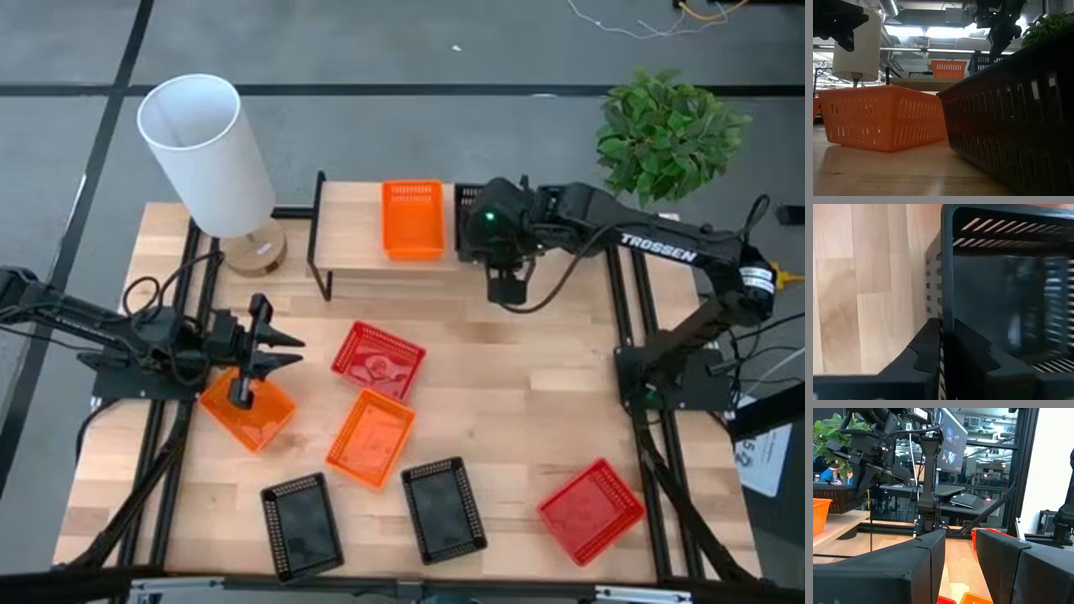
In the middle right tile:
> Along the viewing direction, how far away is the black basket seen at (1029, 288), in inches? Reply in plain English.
11.3 inches or so.
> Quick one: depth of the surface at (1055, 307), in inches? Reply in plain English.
It's roughly 11.5 inches from the lens.
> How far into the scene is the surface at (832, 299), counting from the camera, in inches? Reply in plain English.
I'd estimate 10.4 inches.
